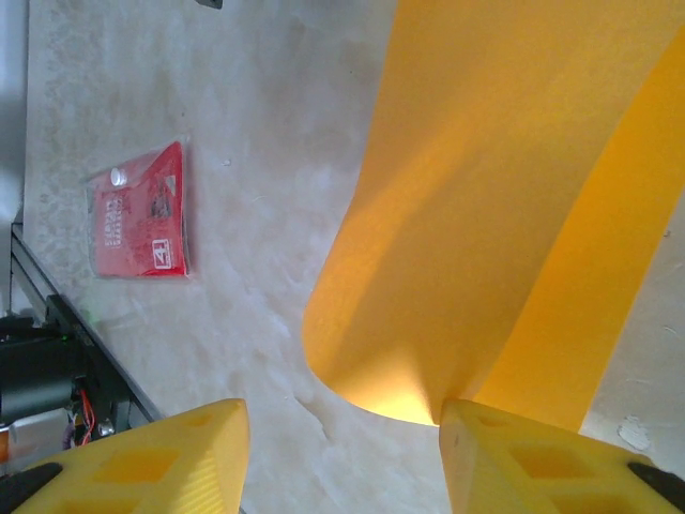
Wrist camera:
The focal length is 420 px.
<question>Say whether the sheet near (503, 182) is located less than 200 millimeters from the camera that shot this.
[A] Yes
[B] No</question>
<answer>A</answer>
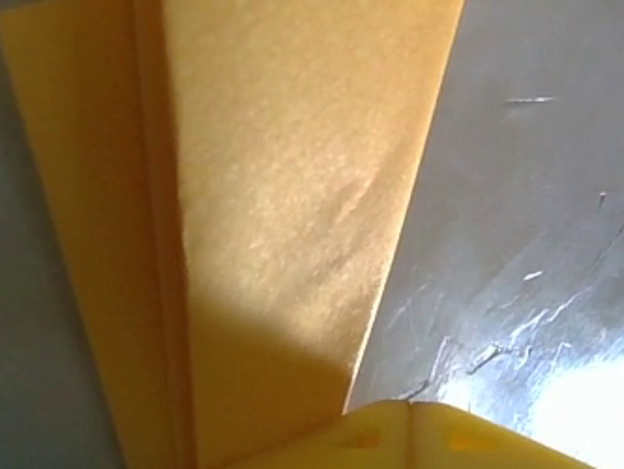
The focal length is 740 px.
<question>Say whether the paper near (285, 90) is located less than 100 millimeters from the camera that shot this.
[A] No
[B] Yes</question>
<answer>B</answer>
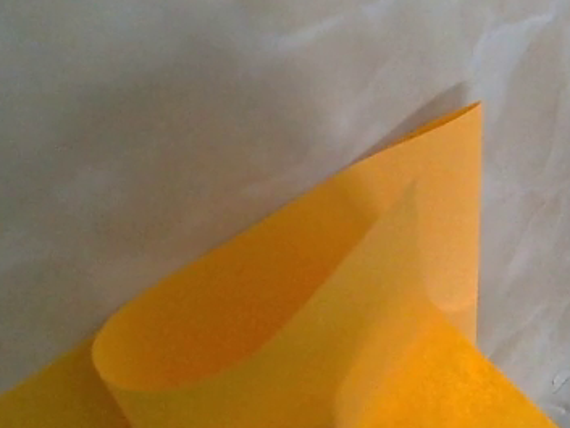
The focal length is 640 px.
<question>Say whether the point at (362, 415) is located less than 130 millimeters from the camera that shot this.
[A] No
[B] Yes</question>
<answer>B</answer>
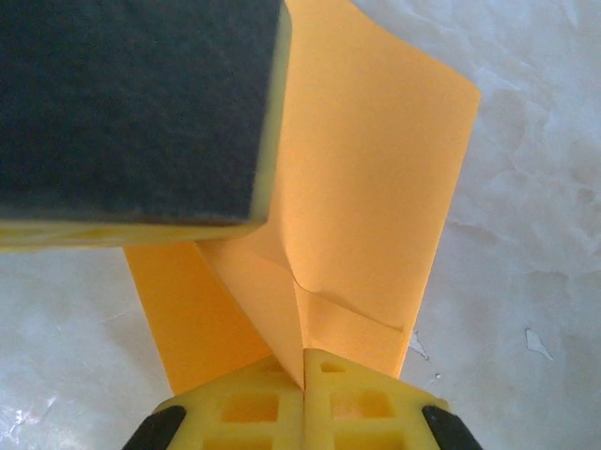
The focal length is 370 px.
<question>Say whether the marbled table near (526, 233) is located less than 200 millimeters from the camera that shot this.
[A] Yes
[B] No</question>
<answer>A</answer>
